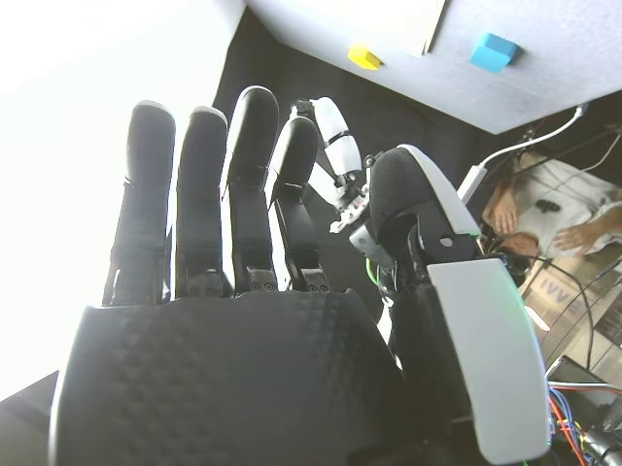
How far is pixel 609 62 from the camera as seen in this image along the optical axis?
30.8cm

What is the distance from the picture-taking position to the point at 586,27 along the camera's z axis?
27.6 centimetres
